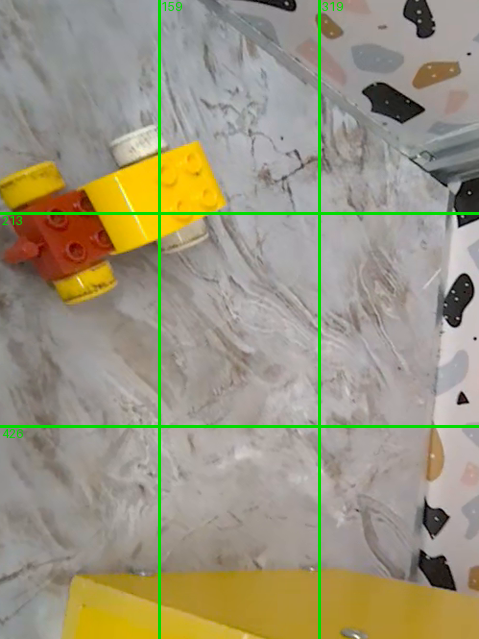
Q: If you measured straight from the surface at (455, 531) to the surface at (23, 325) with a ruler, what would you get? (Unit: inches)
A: 14.6
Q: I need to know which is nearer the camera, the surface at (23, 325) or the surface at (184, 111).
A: surface at (23, 325)
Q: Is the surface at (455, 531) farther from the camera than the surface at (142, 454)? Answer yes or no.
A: Yes.
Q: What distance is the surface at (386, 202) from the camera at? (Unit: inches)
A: 20.5
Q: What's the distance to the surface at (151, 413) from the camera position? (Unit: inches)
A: 14.0
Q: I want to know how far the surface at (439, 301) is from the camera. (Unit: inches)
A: 22.1
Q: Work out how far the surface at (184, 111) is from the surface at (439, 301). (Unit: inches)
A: 10.7
